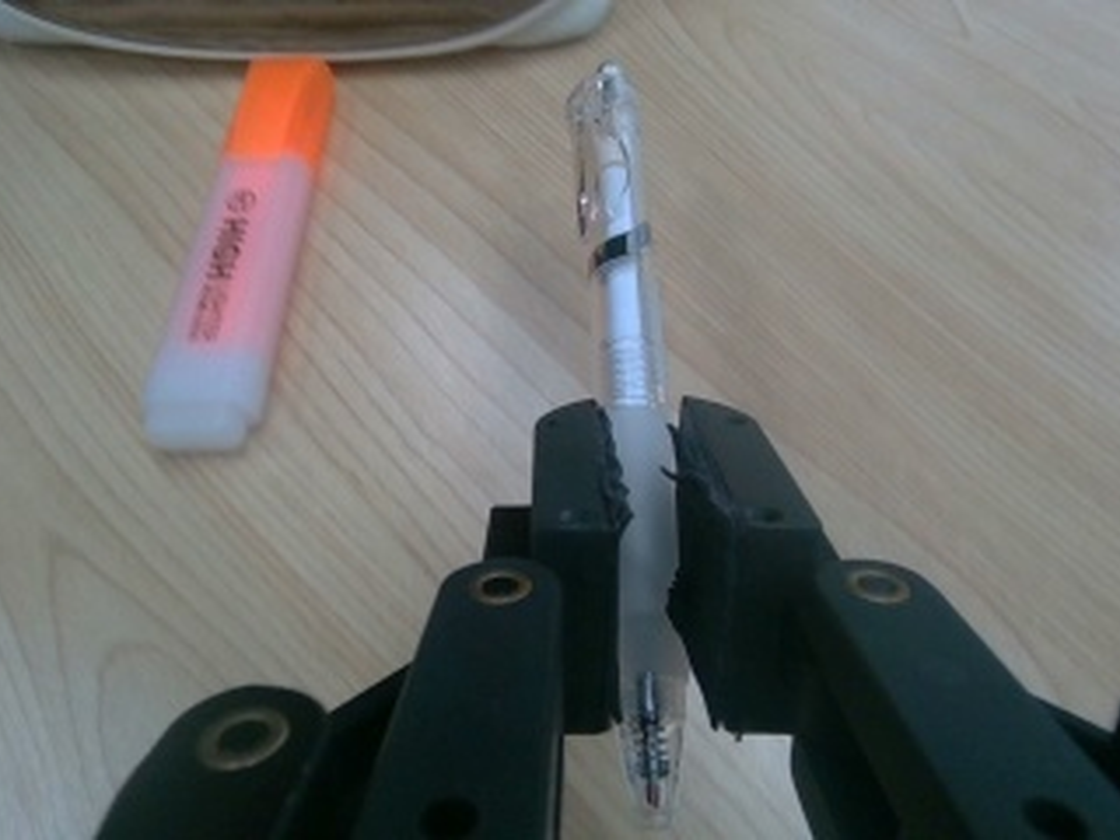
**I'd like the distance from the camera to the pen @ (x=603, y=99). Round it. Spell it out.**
fourteen centimetres

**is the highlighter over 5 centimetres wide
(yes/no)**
no

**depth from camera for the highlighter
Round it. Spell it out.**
sixteen centimetres

